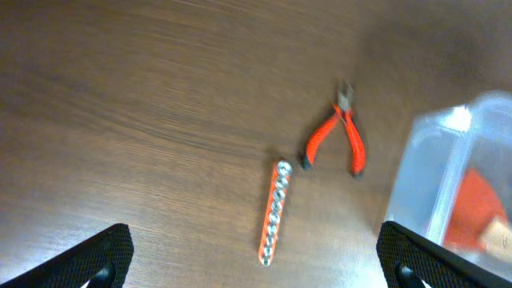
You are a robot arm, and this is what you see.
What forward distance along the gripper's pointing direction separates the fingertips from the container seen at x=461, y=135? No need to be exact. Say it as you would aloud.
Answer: Thirteen centimetres
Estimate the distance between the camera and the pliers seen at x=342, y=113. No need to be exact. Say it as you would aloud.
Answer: Thirty-one centimetres
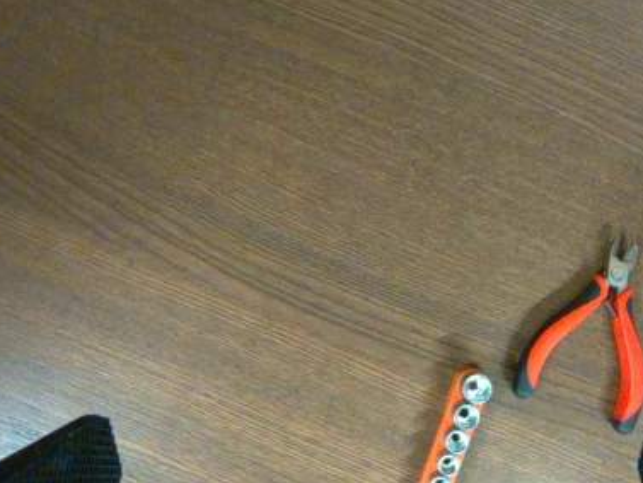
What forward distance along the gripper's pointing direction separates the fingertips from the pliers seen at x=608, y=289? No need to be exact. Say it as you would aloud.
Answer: Twenty centimetres
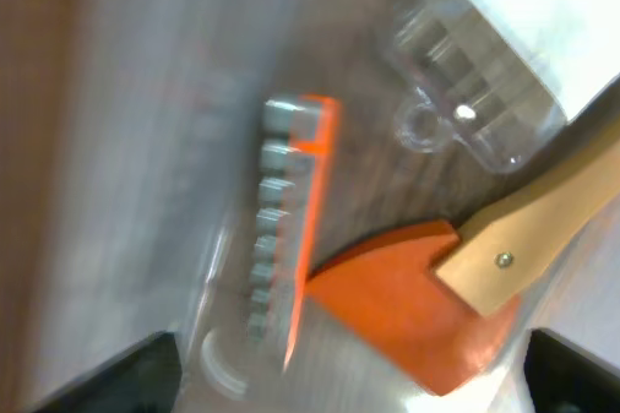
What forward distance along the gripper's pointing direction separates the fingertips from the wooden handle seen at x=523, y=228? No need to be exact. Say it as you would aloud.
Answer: Seven centimetres
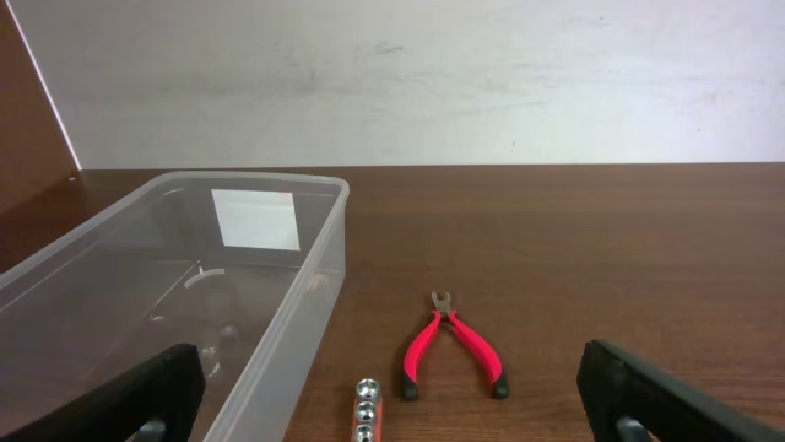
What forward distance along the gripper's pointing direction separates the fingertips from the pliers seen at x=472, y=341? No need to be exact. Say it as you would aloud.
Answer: Sixteen centimetres
